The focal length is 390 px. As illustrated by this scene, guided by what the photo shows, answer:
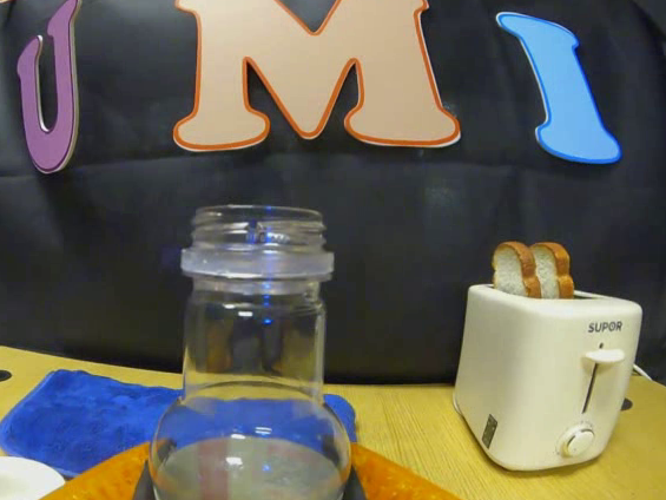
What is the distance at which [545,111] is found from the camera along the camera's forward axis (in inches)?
17.92

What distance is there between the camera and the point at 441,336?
0.49 meters

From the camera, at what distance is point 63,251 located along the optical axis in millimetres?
479

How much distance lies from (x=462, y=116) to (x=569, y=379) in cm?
37.7

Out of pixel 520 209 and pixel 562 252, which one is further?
pixel 520 209

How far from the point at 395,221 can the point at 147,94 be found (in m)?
0.40

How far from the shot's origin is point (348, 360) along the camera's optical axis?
0.50 m

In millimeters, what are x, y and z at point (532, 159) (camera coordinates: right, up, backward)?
(280, 143, -459)

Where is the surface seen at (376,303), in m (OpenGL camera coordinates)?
(0.058, -0.077, -0.482)

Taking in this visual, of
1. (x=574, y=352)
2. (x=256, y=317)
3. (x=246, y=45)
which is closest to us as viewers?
(x=256, y=317)

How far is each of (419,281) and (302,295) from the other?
405mm

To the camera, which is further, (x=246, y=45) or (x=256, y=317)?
(x=246, y=45)

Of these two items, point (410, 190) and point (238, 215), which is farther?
point (410, 190)

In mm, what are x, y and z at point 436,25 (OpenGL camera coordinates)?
(174, 377, -456)

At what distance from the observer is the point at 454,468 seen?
0.928ft

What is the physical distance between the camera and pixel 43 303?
0.49m

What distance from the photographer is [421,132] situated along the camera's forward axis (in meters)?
0.46

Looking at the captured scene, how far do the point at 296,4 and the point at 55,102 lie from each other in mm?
396

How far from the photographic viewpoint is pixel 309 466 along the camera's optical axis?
0.278 feet

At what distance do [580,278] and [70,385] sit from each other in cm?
69.3

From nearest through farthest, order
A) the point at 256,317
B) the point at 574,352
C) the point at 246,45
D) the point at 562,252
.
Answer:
the point at 256,317, the point at 574,352, the point at 562,252, the point at 246,45

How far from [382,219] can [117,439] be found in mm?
398

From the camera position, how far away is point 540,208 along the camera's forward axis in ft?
1.51
